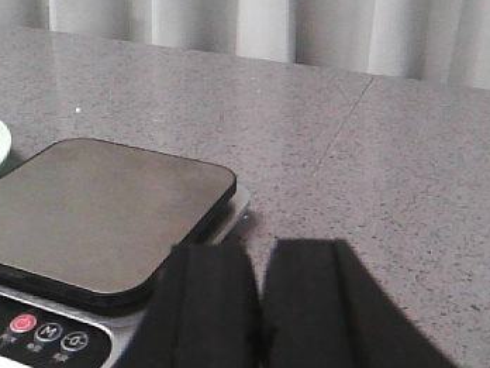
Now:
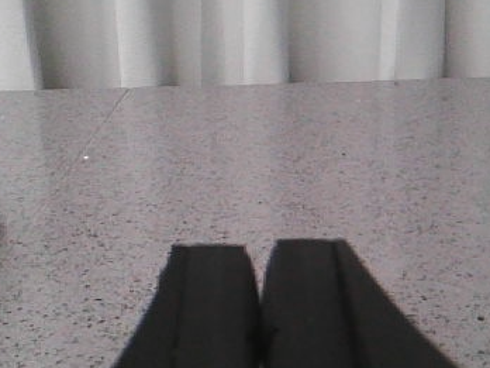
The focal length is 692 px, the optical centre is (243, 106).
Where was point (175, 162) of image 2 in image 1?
[420, 177]
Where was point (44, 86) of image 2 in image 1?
[295, 59]
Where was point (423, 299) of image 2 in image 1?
out of view
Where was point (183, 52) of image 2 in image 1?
[436, 47]
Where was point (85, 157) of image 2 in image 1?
[333, 151]
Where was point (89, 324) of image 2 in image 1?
hidden
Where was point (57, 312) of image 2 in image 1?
hidden
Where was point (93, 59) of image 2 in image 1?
[345, 40]
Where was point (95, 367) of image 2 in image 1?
out of view
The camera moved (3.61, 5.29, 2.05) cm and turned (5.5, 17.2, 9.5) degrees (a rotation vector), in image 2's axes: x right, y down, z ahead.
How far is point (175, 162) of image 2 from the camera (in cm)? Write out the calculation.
Match in image 1: (420, 177)
Lens distortion: small
Corrected for the turn = (420, 177) rotated by (-5.5, -17.2, -9.5) degrees = (225, 229)
Parallax in y = 229 - 162 = 67 px
Pixels from centre = 229 - 106 = 123 px
Depth = (focal length × move down - pixels from centre × move ahead) / parallax = (692 × 5.29 - 123 × 2.05) / 67 = (3660.68 - 252.15) / 67 = 3408.53 / 67 = 50.9 cm
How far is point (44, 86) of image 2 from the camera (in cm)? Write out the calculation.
Match in image 1: (295, 59)
Lens distortion: small
Corrected for the turn = (295, 59) rotated by (-5.5, -17.2, -9.5) degrees = (82, 135)
Parallax in y = 135 - 86 = 49 px
Pixels from centre = 135 - 106 = 29 px
Depth = (focal length × move down - pixels from centre × move ahead) / parallax = (692 × 5.29 - 29 × 2.05) / 49 = (3660.68 - 59.45) / 49 = 3601.23 / 49 = 73.5 cm
